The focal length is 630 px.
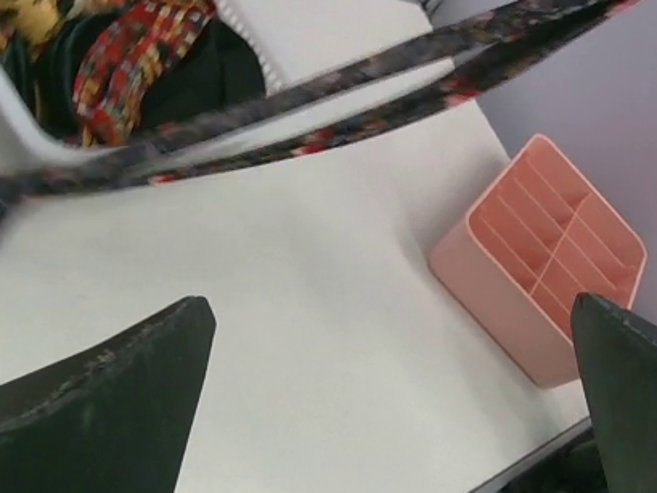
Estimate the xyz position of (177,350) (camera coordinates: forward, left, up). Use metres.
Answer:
(0.131, 0.031, -0.021)

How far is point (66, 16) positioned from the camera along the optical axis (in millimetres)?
542

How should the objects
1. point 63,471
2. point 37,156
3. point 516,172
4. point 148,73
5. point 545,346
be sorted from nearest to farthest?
point 63,471 → point 37,156 → point 148,73 → point 545,346 → point 516,172

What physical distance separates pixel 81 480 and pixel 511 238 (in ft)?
2.287

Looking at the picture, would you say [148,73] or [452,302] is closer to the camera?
[148,73]

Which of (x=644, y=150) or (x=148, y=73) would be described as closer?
(x=148, y=73)

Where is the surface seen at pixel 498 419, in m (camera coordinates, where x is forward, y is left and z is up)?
(0.641, -0.177, -0.181)

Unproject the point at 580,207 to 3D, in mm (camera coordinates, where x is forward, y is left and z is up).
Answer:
(823, -343, 54)

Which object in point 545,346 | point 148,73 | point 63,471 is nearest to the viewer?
point 63,471

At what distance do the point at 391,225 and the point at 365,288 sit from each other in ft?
0.329

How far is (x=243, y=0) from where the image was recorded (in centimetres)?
61.4

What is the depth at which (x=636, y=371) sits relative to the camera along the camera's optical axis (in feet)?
0.352

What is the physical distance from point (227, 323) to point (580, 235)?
19.44 inches

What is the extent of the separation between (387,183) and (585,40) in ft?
1.292

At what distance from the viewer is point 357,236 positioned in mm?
672

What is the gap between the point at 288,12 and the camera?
2.691ft

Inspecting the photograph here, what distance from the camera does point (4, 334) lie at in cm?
45.1

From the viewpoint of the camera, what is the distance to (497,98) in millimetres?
996

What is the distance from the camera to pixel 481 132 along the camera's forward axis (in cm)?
91.2

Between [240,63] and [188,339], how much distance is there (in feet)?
1.556

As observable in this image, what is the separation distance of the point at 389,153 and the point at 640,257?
37.3 cm

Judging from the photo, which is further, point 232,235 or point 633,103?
point 633,103

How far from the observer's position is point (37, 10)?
0.516 metres
